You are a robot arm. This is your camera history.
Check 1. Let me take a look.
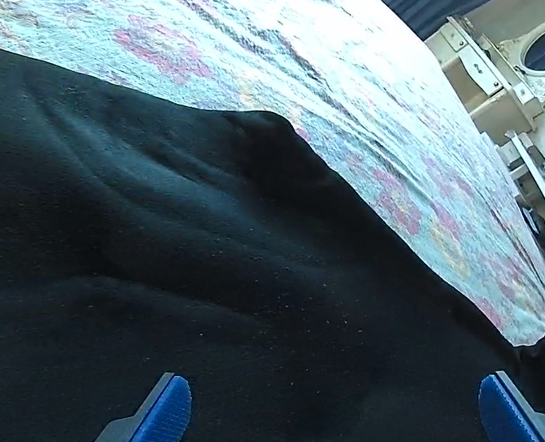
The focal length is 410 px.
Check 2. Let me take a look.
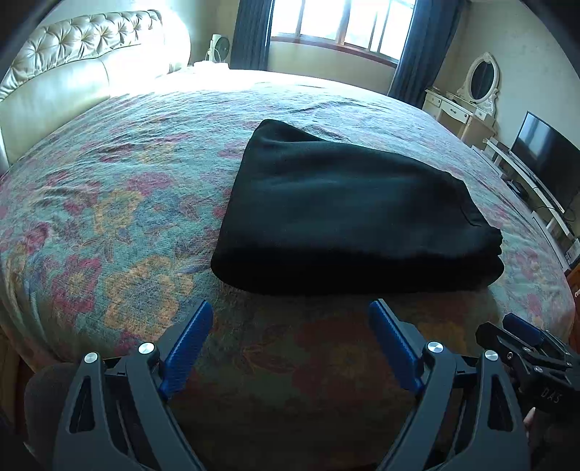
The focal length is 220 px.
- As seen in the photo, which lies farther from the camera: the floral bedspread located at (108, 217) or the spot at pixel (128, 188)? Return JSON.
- {"value": "spot at pixel (128, 188)"}
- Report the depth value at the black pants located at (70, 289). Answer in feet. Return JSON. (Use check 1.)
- {"value_ft": 0.4}
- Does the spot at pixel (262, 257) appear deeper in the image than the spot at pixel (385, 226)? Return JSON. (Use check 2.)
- {"value": false}
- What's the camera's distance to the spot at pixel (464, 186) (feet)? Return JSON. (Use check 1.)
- {"value_ft": 2.1}
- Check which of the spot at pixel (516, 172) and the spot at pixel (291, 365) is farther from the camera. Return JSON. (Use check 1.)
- {"value": "spot at pixel (516, 172)"}
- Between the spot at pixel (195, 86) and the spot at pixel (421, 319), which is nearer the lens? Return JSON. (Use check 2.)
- {"value": "spot at pixel (421, 319)"}
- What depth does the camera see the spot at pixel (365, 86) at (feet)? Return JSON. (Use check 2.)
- {"value_ft": 8.0}
